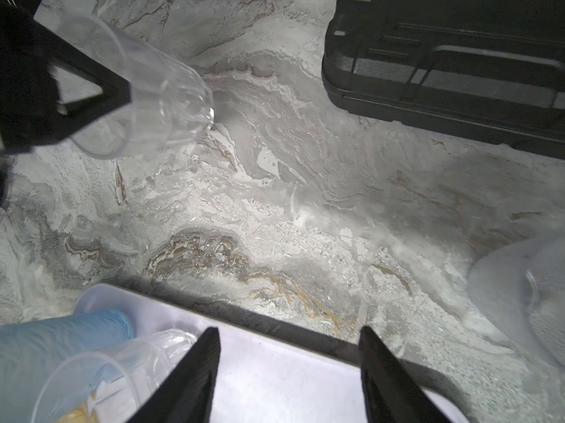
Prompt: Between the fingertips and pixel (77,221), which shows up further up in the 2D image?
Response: Pixel (77,221).

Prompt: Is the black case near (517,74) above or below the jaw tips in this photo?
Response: Above.

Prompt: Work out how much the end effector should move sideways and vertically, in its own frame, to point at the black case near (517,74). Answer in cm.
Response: Right by 15.7 cm, up by 9.1 cm.

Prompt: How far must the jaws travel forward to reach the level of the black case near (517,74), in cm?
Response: 12.5 cm.

